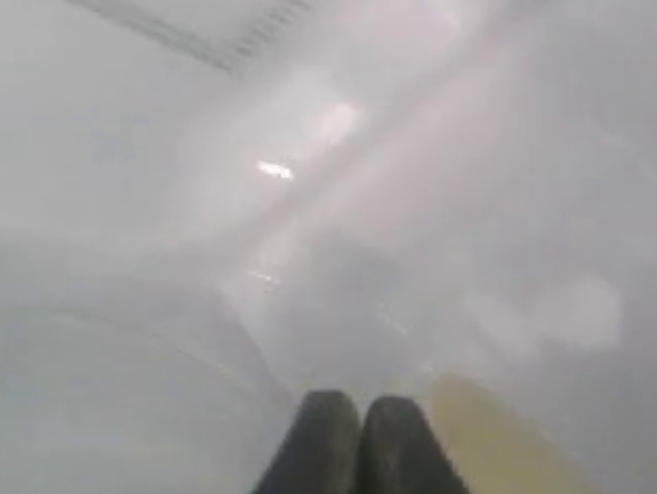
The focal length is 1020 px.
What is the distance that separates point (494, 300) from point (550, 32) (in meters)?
0.093

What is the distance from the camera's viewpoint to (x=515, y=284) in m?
0.350

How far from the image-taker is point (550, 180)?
34.4 cm

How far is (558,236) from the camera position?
13.64 inches

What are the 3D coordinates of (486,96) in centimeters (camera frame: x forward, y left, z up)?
(33.7, -5.3, 5.1)

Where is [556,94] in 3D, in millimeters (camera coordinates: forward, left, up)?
(336, -76, 51)

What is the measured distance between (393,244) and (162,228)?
0.083m

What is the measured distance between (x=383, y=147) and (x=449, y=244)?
1.63 inches

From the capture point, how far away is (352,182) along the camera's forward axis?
0.347m

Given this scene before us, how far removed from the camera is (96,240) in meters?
0.292

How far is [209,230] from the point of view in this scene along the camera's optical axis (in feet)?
1.087

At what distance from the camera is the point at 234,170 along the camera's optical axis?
0.327 metres

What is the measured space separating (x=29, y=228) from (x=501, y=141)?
0.159 meters

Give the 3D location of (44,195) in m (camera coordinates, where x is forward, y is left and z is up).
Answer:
(0.265, 0.073, 0.013)

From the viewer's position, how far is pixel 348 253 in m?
0.354

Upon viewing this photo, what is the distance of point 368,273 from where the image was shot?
1.161 feet
